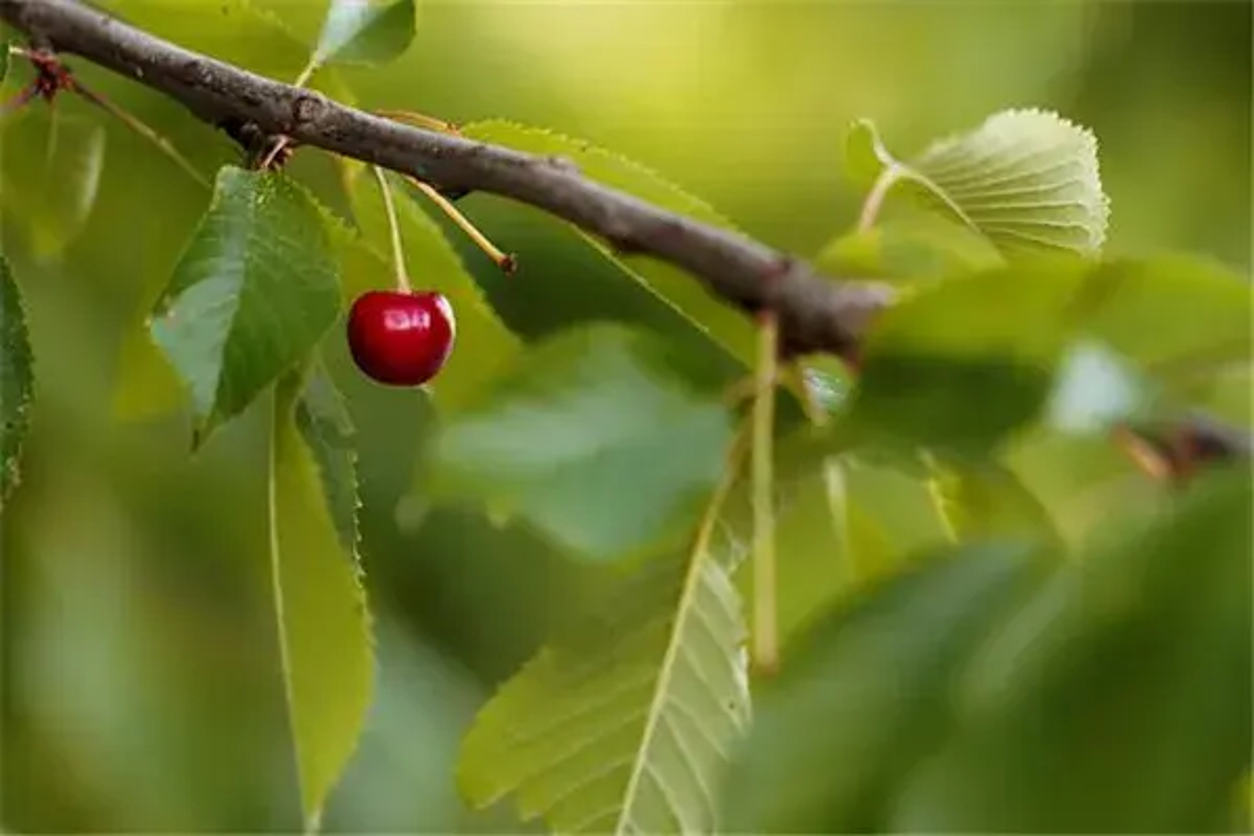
**Question:** Which one's further back, the cherry stem at x=763, y=500 or the spot at x=404, y=314? Use a full sentence.
**Answer:** Given the cherry stem at x=763, y=500 and the spot at x=404, y=314, the farther one from the lens is the spot at x=404, y=314.

**Question:** which one closer to camera, the spot at x=659, y=450 or the red cherry at x=402, y=335? Use a full sentence.
**Answer:** In this photo, of the spot at x=659, y=450 and the red cherry at x=402, y=335, the one closer to the camera is the spot at x=659, y=450.

**Question:** What's the camera's distance to the green leaf at x=316, y=588? Use a full sentence.
**Answer:** The depth of the green leaf at x=316, y=588 is 54 centimeters.

**Question:** Checking: how far is the spot at x=1012, y=690 from my camera right now? Use a full sentence.
**Answer:** Along the camera's viewing axis, the spot at x=1012, y=690 is 40 centimeters out.

**Question:** The spot at x=995, y=701 is how far from the camera? Use a full sentence.
**Answer:** In this image, the depth of the spot at x=995, y=701 is roughly 40 centimeters.

